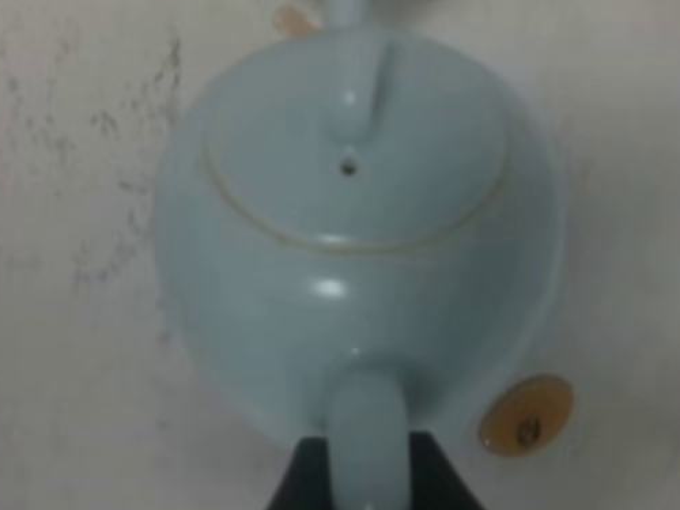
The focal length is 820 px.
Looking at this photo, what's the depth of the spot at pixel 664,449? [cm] Around 30.5 cm
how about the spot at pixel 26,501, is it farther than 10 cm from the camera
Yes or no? Yes
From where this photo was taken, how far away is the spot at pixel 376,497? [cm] Around 9.3 cm
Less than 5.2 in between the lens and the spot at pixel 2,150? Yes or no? No
